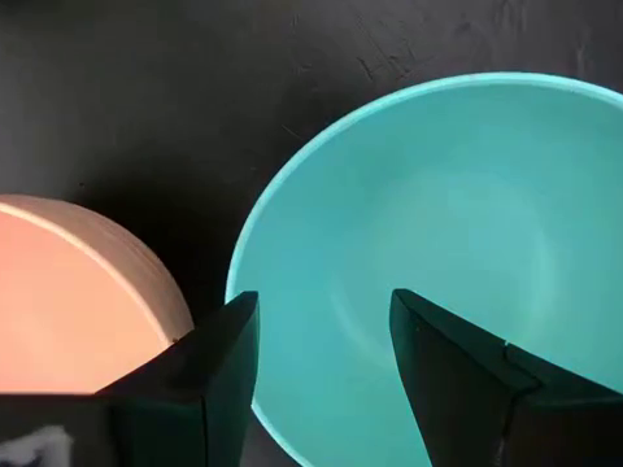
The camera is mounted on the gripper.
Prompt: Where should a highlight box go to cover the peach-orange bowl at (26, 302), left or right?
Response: left

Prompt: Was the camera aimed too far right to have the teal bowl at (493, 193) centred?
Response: no

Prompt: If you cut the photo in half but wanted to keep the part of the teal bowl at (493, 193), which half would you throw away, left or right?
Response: left

